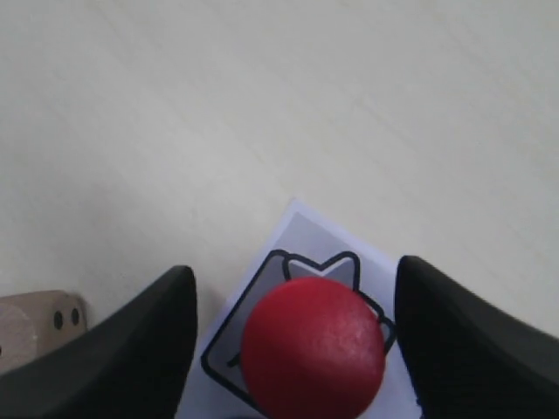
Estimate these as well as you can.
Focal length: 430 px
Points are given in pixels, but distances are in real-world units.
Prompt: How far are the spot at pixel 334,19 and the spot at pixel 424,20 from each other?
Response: 3.8 cm

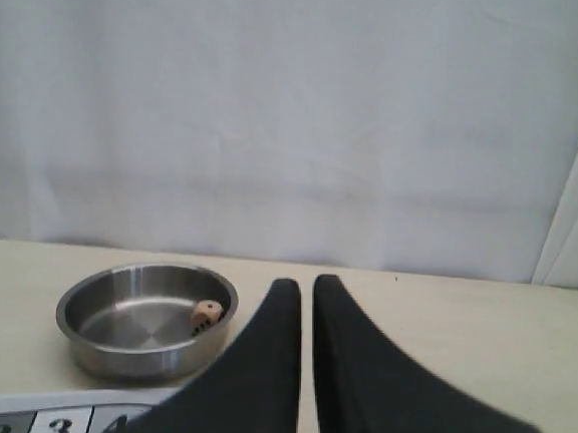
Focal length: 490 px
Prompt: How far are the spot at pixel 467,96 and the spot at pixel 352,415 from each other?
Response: 64.7 cm

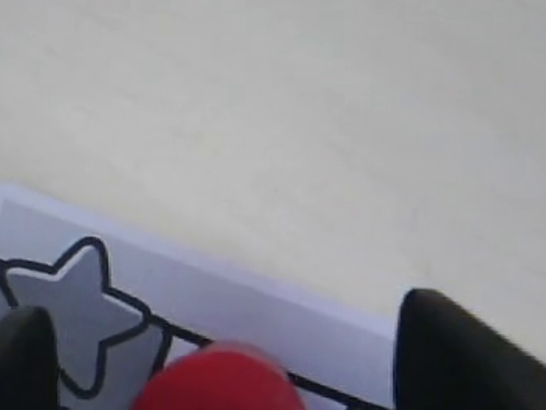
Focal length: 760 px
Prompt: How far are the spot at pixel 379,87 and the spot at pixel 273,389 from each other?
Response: 9.3 cm

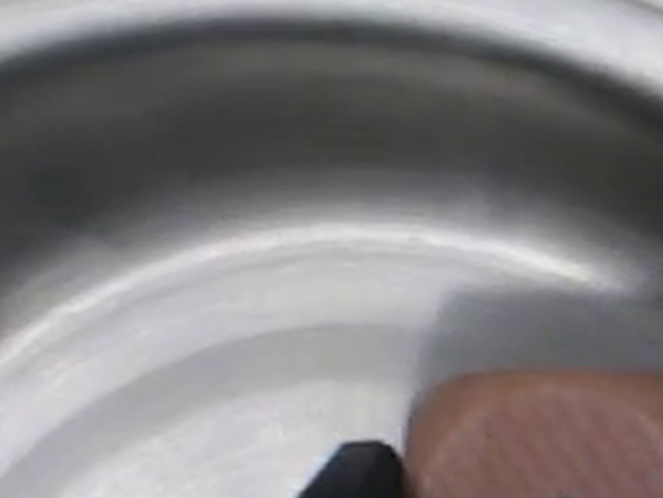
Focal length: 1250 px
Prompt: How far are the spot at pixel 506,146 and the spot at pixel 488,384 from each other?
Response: 3.1 cm

